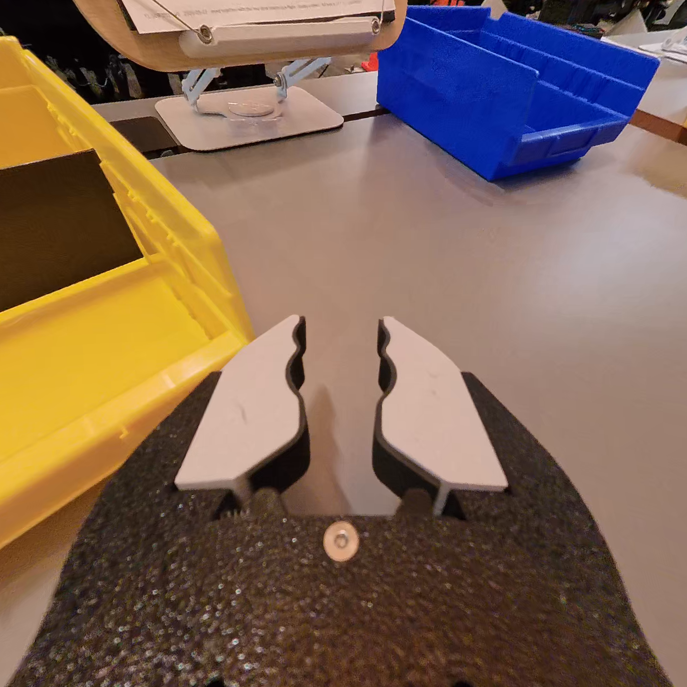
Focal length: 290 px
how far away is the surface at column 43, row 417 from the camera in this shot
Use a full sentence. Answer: The distance between the lens and the surface at column 43, row 417 is 16.0 centimeters.
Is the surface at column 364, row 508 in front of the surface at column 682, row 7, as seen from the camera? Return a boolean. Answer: True
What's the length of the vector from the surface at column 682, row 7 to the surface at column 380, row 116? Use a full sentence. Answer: A string stretched from the surface at column 682, row 7 to the surface at column 380, row 116 would measure 433.4 centimeters.
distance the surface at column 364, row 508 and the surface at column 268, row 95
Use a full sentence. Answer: Measured point to point, the surface at column 364, row 508 and the surface at column 268, row 95 are 55.4 centimeters apart.
